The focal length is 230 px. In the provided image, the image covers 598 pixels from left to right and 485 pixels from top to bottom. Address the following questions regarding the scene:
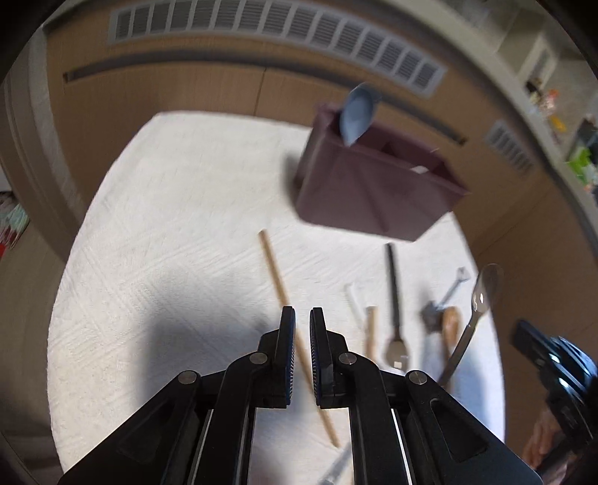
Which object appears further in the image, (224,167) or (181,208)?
(224,167)

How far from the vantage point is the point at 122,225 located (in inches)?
6.97

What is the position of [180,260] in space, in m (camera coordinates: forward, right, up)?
(0.183, -0.104, -0.007)

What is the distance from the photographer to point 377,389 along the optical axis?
0.197 feet

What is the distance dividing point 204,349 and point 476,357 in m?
0.324

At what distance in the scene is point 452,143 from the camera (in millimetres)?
382

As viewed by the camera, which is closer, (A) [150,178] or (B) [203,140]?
(A) [150,178]

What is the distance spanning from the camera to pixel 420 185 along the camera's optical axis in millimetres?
196

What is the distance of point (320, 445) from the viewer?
0.436 ft

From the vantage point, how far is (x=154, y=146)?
0.241 metres

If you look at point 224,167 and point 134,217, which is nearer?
point 134,217

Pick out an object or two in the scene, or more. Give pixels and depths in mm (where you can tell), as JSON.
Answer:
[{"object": "black-handled knife", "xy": [392, 291], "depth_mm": 233}, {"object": "metal spoon", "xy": [482, 295]}]

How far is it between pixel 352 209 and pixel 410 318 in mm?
133

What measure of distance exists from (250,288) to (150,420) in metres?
0.148

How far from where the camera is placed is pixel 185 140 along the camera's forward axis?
10.51 inches

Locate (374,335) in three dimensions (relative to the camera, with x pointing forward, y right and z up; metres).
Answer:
(0.199, 0.071, -0.078)

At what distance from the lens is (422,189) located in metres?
0.201

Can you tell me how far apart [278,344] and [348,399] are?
0.116ft
